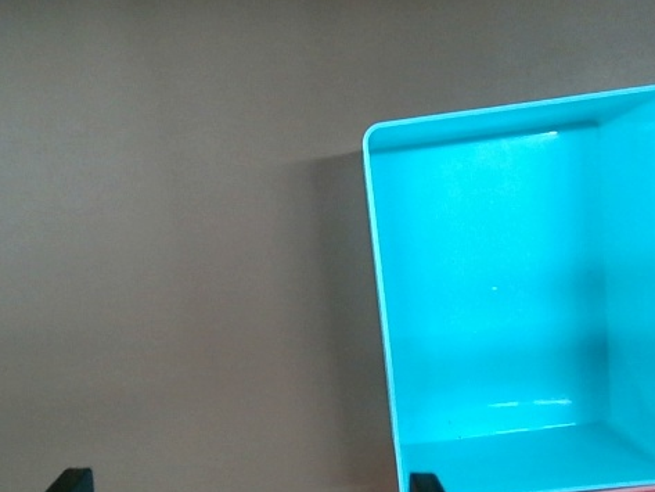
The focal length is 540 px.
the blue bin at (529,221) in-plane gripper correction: right 24.2 cm, up 8.4 cm
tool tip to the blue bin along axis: 35.6 cm
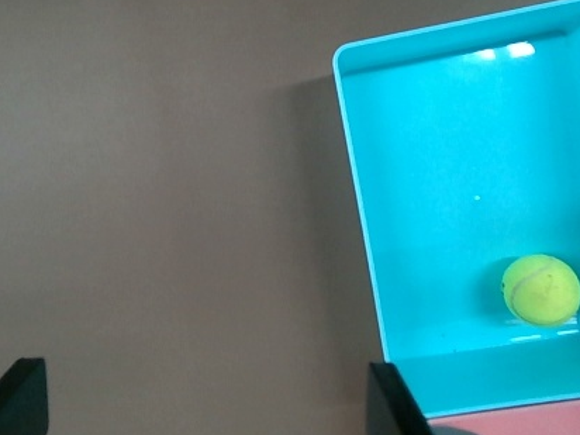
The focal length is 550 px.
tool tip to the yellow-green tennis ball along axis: 30.8 cm
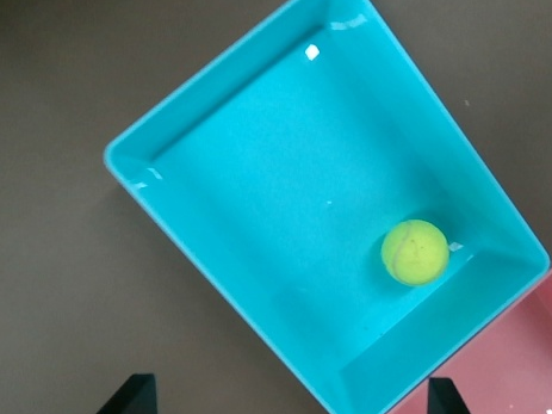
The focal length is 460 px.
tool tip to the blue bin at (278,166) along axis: 31.6 cm
